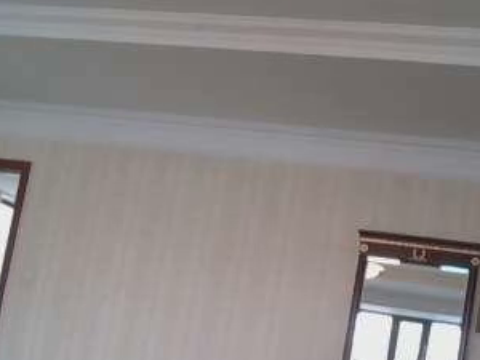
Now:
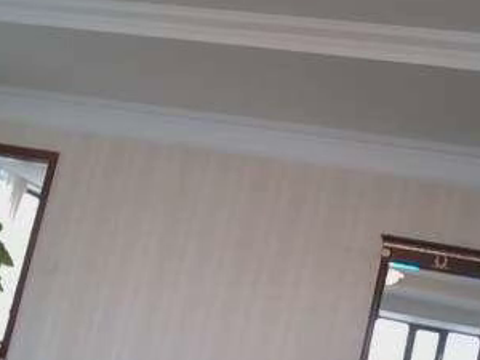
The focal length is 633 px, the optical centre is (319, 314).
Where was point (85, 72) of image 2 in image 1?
[53, 80]
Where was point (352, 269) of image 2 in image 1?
[331, 266]
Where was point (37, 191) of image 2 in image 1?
[11, 201]
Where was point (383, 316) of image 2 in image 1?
[365, 309]
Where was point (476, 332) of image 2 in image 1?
[457, 321]
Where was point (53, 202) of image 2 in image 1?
[28, 212]
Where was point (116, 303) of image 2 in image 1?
[96, 310]
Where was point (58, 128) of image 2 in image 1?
[29, 138]
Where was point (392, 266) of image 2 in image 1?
[371, 260]
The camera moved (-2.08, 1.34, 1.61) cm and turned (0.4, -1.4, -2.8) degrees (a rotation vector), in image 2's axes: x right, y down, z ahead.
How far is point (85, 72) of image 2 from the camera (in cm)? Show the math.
Same point in image 1: (53, 80)
Lens distortion: small
With the camera's turn undone = (53, 80) rotated by (-0.4, 1.4, 2.8) degrees = (83, 75)
Disparity in y = 75 − 72 = 3 px, too small to triangulate
Estimated depth ≈ 378.1 cm
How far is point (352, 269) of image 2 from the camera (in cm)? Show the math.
Same point in image 1: (331, 266)
Lens distortion: small
With the camera's turn undone = (331, 266) rotated by (-0.4, 1.4, 2.8) degrees = (349, 271)
Disparity in x = 349 − 352 = -3 px, too small to triangulate
Estimated depth ≈ 379.6 cm
